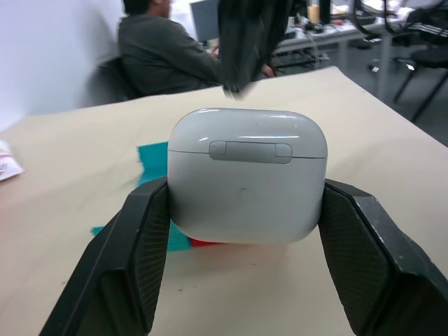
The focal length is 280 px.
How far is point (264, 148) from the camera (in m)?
0.085
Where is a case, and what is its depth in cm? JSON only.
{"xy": [246, 183], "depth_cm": 8.7}
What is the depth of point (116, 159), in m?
0.432
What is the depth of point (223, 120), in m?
0.089
